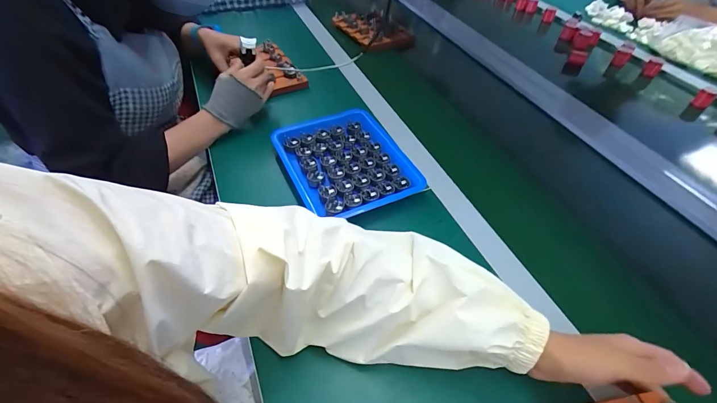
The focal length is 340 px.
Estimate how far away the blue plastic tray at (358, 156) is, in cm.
53.8
